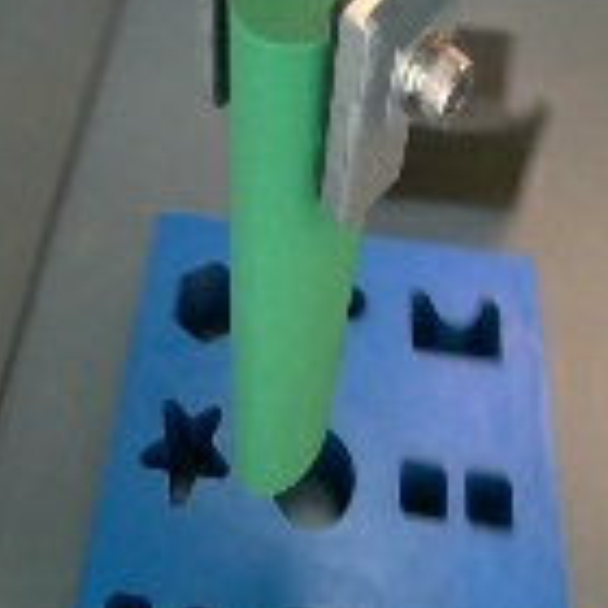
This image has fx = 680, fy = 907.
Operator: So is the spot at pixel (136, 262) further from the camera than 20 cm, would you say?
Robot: Yes.
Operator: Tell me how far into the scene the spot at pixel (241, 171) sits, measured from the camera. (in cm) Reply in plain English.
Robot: Approximately 14.2 cm.
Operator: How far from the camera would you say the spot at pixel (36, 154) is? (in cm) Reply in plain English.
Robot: I'd say 46.7 cm.
